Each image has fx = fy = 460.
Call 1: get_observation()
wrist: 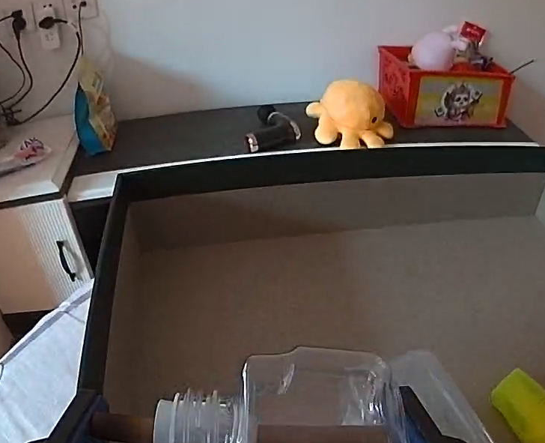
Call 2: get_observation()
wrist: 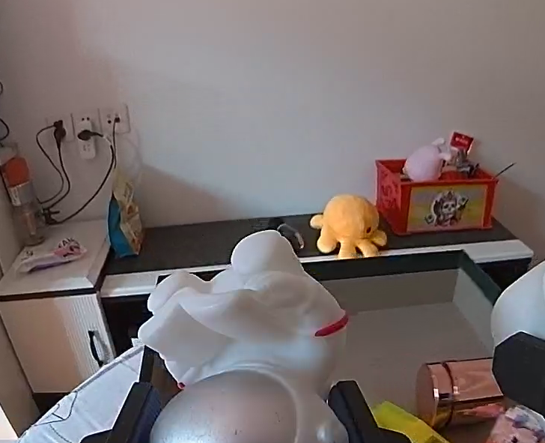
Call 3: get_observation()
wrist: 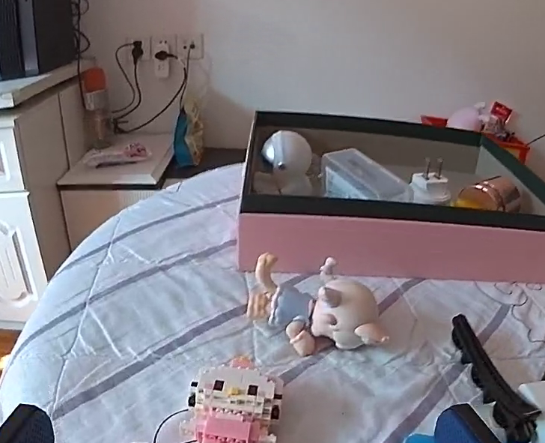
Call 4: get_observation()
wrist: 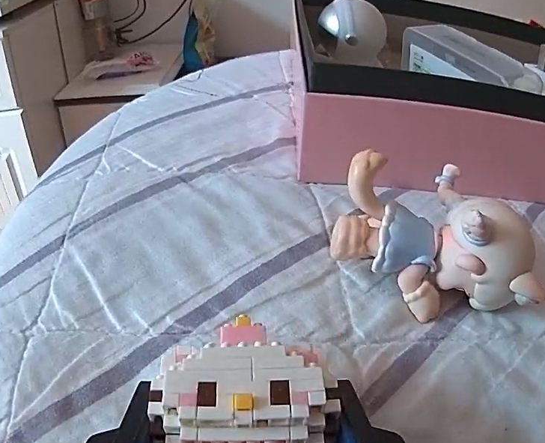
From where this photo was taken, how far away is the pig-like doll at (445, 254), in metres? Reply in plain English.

From the lens, the pig-like doll at (445, 254) is about 0.153 m away.

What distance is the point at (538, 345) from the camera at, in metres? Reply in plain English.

From the viewpoint of this photo, the point at (538, 345) is 0.143 m away.

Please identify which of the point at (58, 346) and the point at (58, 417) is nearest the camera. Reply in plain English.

Between the point at (58, 346) and the point at (58, 417), the lens is nearest to the point at (58, 417).

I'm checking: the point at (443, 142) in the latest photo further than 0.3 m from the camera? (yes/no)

no

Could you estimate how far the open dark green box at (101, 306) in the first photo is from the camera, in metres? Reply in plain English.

Along the camera's viewing axis, the open dark green box at (101, 306) in the first photo is 0.170 m out.

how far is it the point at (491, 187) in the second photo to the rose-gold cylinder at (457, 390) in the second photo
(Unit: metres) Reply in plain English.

A straight line from the point at (491, 187) in the second photo to the rose-gold cylinder at (457, 390) in the second photo would be 1.156 m long.

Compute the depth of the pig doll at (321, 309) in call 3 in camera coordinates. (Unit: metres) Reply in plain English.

Looking through the camera, the pig doll at (321, 309) in call 3 is about 0.257 m away.

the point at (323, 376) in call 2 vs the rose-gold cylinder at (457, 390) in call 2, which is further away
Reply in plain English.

Looking at the point at (323, 376) in call 2 and the rose-gold cylinder at (457, 390) in call 2, the one further back is the rose-gold cylinder at (457, 390) in call 2.

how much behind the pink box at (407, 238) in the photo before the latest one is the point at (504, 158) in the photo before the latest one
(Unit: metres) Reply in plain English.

The point at (504, 158) in the photo before the latest one is more remote from the camera than the pink box at (407, 238) in the photo before the latest one by 0.147 m.

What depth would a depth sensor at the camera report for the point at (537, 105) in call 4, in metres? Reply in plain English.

The image puts the point at (537, 105) in call 4 at a depth of 0.194 m.

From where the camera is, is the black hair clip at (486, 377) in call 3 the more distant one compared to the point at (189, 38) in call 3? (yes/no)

no

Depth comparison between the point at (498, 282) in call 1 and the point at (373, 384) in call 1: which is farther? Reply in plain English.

From the camera's viewpoint, the farther of the point at (498, 282) in call 1 and the point at (373, 384) in call 1 is the point at (498, 282) in call 1.

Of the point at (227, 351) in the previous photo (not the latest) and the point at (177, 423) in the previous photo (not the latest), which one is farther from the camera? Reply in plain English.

Of the point at (177, 423) in the previous photo (not the latest) and the point at (227, 351) in the previous photo (not the latest), the one with the larger depth is the point at (227, 351) in the previous photo (not the latest).

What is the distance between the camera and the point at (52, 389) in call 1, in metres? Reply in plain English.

The camera is separated from the point at (52, 389) in call 1 by 0.192 m.

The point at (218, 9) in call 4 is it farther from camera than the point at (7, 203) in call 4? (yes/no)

yes

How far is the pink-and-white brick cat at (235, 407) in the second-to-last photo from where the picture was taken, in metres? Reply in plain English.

The z-distance from the camera to the pink-and-white brick cat at (235, 407) in the second-to-last photo is 0.192 m.

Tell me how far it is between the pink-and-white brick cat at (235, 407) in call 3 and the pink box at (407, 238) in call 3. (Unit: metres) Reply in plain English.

Measured point to point, the pink-and-white brick cat at (235, 407) in call 3 and the pink box at (407, 238) in call 3 are 0.186 m apart.

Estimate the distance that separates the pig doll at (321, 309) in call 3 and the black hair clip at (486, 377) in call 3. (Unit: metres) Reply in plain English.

Measured point to point, the pig doll at (321, 309) in call 3 and the black hair clip at (486, 377) in call 3 are 0.103 m apart.

